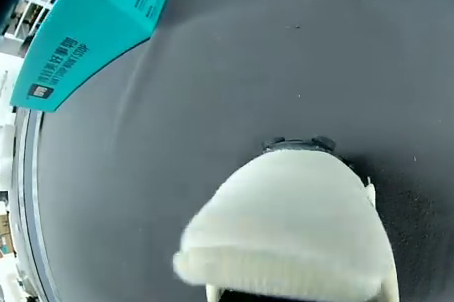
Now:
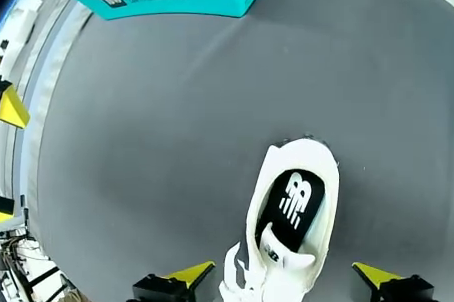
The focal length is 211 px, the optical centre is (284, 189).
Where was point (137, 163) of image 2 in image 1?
[113, 259]
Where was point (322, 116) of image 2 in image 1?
[309, 98]
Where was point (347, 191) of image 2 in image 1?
[403, 206]
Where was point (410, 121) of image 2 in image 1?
[441, 54]
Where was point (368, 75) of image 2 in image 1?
[348, 13]
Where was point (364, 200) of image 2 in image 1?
[434, 207]
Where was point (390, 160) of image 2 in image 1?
[446, 124]
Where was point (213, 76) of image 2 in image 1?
[142, 119]
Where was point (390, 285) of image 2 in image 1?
on the gripper
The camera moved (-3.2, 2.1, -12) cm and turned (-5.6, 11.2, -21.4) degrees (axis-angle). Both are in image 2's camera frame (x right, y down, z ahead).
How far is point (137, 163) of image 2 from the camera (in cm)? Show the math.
In image 1: (113, 259)
Lens distortion: too large to triangulate
Depth by eye ≈ 25.9 cm
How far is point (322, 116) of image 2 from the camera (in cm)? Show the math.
In image 1: (309, 98)
Lens distortion: too large to triangulate
Depth by eye ≈ 25.7 cm
